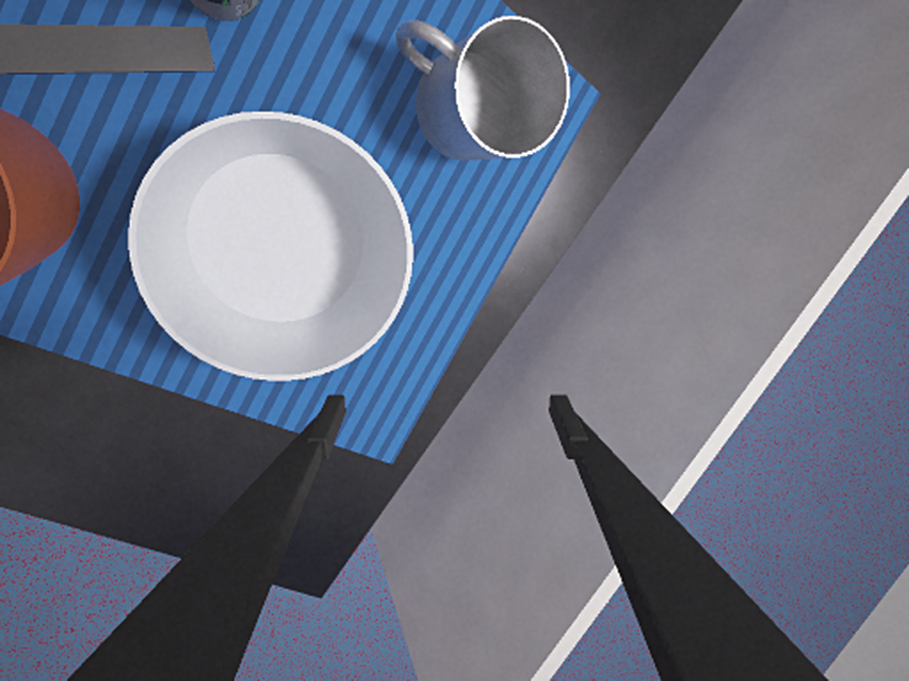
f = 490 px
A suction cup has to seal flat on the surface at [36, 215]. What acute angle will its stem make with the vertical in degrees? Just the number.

88

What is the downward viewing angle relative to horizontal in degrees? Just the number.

63

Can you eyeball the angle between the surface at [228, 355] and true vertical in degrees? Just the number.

3

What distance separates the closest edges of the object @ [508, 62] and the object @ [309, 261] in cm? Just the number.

6.1

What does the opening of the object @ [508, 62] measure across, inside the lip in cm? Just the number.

8.2

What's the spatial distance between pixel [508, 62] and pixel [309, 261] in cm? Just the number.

22.4

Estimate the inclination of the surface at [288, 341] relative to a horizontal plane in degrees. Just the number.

74

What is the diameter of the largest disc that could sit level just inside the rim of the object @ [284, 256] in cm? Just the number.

16.3

